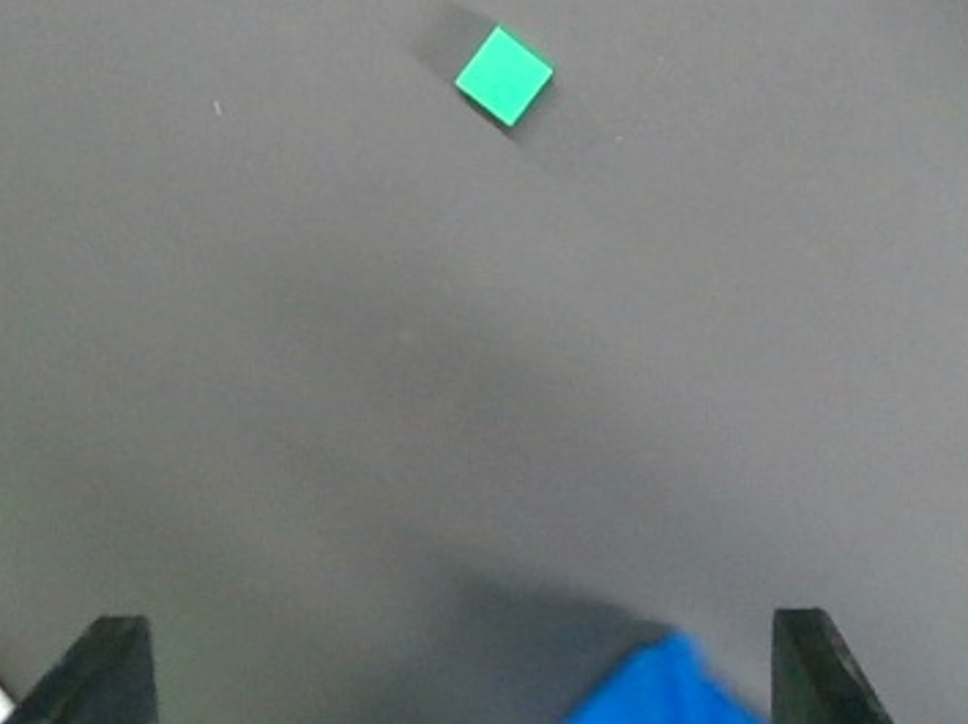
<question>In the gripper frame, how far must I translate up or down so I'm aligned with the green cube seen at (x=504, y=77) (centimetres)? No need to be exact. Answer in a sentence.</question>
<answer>Move the gripper 13 centimetres up.</answer>
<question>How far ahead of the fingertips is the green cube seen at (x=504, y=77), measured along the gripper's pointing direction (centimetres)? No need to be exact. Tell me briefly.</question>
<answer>37 centimetres forward.</answer>
